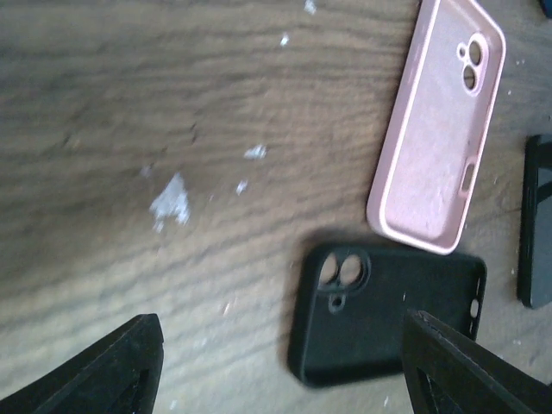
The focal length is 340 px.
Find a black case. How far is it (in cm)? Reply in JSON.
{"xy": [346, 335], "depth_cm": 18.6}
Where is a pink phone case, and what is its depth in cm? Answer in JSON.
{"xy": [423, 187], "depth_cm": 20.7}
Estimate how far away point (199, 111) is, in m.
0.138
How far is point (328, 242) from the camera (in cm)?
17.7
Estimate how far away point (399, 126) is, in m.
0.184
